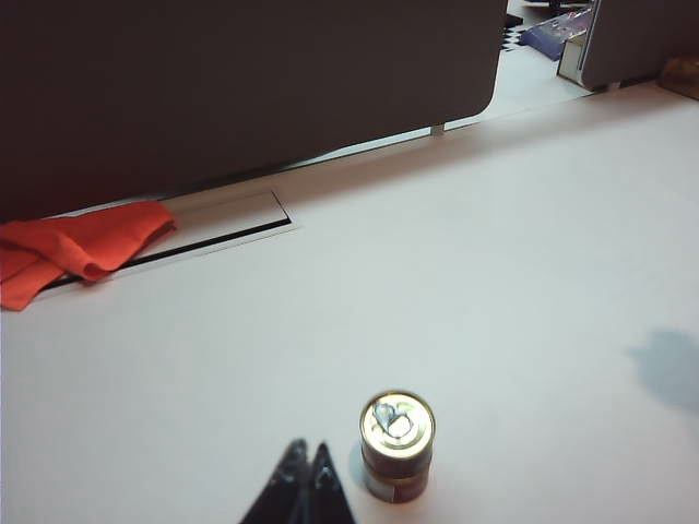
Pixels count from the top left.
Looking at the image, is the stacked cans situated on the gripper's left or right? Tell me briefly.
Right!

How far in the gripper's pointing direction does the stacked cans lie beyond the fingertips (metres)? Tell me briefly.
Around 0.171 metres to go.

